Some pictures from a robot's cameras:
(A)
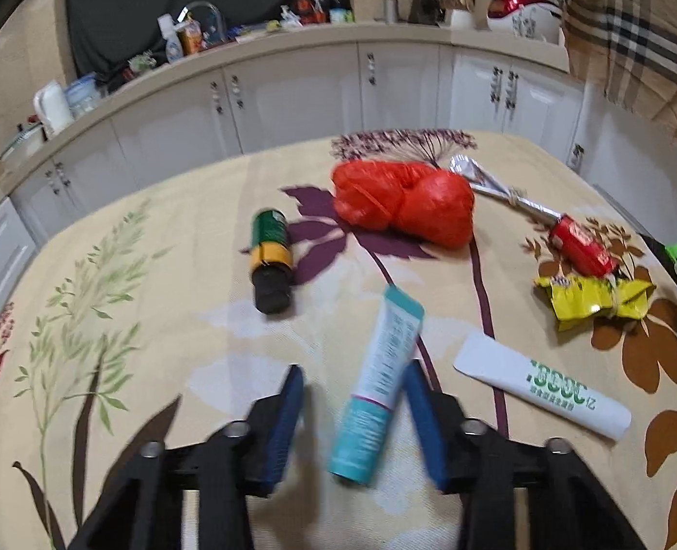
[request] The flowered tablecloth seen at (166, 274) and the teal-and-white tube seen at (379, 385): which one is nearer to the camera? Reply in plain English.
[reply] Checking the flowered tablecloth seen at (166, 274) against the teal-and-white tube seen at (379, 385), the one with less depth is the teal-and-white tube.
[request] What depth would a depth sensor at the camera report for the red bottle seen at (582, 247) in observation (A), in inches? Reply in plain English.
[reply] From where the picture was taken, the red bottle seen at (582, 247) in observation (A) is about 5.5in away.
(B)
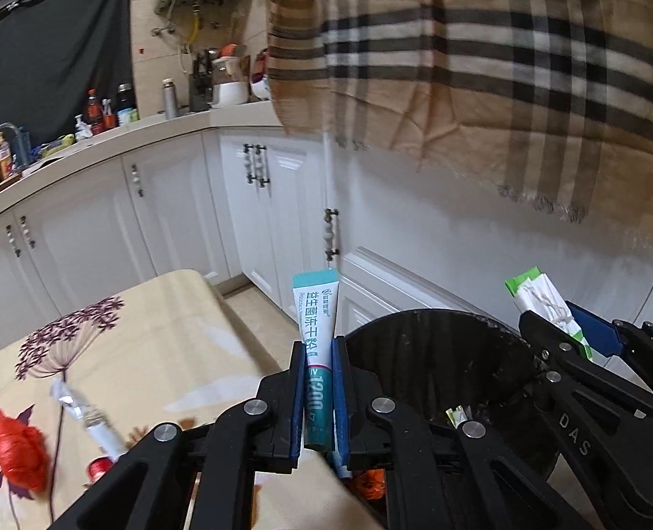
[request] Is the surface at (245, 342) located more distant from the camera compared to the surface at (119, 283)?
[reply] no
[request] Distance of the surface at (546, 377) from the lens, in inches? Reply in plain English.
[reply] The image puts the surface at (546, 377) at a depth of 3.2in.
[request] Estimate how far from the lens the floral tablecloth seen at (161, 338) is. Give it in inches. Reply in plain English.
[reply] The range from the camera to the floral tablecloth seen at (161, 338) is 8.8in.
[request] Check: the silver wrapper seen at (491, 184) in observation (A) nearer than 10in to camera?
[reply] yes
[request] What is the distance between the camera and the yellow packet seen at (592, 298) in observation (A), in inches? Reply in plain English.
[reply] The yellow packet seen at (592, 298) in observation (A) appears at a camera distance of 4.5in.
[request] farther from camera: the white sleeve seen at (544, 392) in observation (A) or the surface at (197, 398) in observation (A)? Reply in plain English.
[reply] Of the white sleeve seen at (544, 392) in observation (A) and the surface at (197, 398) in observation (A), the more remote from the camera is the surface at (197, 398) in observation (A).
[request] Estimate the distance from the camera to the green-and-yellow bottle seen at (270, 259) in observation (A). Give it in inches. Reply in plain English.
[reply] The estimated depth of the green-and-yellow bottle seen at (270, 259) in observation (A) from the camera is 6.1in.
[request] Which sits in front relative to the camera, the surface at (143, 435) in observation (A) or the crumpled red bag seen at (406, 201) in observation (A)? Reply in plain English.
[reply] The surface at (143, 435) in observation (A) and the crumpled red bag seen at (406, 201) in observation (A) differ in depth, and the closer of them is the surface at (143, 435) in observation (A).
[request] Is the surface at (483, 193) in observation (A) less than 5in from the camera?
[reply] no
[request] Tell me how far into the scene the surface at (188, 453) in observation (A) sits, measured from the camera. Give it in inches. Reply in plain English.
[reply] Seen from the camera, the surface at (188, 453) in observation (A) lies at a depth of 2.6in.
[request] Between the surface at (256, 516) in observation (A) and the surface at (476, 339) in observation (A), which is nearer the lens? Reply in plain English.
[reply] Weighing the surface at (476, 339) in observation (A) against the surface at (256, 516) in observation (A) for camera distance, the nearer is the surface at (256, 516) in observation (A).
